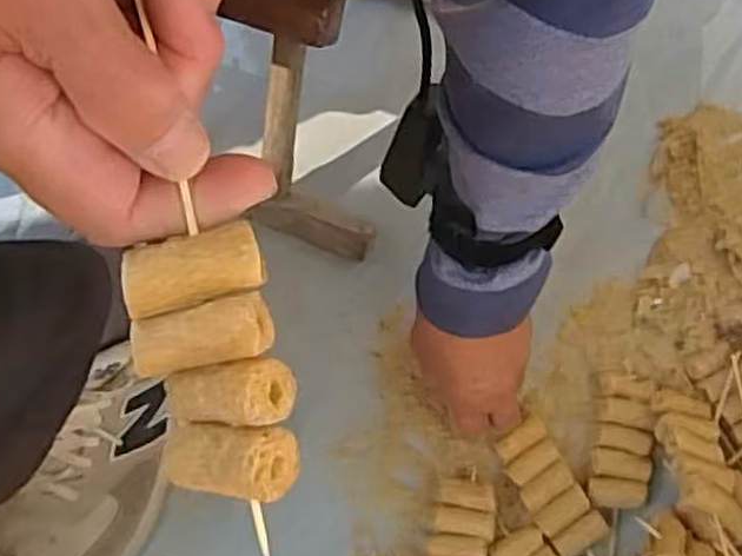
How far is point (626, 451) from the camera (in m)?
0.575
